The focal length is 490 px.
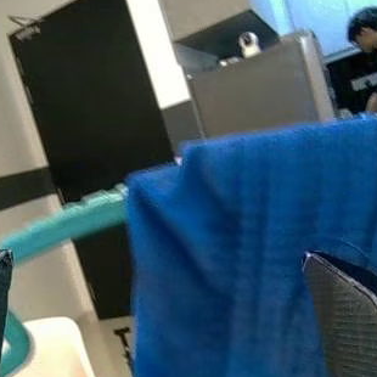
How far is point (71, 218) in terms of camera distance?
0.13 m

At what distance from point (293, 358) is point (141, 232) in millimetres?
47

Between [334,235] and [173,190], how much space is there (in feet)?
0.13

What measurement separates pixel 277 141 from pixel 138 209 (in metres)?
0.04

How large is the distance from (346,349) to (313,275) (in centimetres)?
1.5

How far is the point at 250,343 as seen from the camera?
0.12m

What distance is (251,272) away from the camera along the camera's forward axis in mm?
123

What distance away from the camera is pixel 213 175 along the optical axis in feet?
0.39

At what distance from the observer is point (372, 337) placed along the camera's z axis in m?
0.09

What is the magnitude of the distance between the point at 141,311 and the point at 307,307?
4.2 centimetres

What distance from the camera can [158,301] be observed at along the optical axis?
0.419ft

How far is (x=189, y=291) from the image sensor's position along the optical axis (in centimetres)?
12.7

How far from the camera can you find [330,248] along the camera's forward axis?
4.53 inches

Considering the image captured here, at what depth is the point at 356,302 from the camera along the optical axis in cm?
9.3

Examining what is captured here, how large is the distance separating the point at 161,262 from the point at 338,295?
0.05 meters

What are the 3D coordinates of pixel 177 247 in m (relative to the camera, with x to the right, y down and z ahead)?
(-0.003, 0.015, 0.126)

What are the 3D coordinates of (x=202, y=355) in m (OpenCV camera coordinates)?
(0.003, 0.044, 0.128)

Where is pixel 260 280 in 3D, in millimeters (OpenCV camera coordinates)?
(17, 22, 122)
